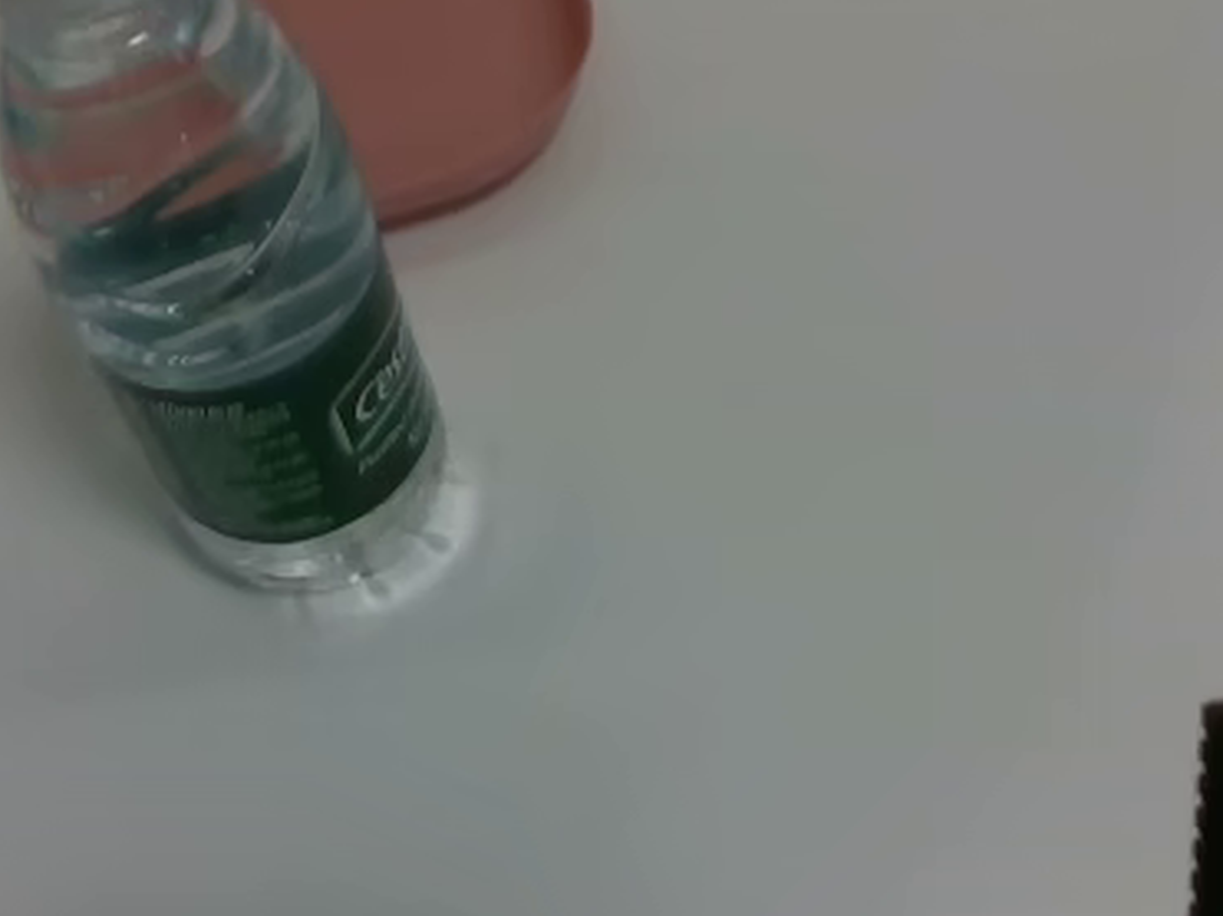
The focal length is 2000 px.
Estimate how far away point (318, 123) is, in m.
0.311
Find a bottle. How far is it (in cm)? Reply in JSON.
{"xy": [192, 205], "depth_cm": 29.8}
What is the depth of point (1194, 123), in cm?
41.8
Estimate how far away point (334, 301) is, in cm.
32.0
